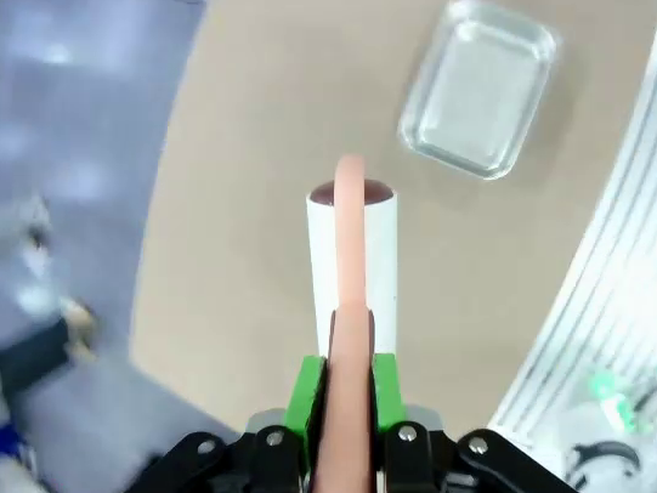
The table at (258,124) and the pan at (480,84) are 29.4 centimeters apart.
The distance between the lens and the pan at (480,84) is 47.0 centimeters.
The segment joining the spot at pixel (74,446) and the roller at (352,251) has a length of 299.0 centimeters.
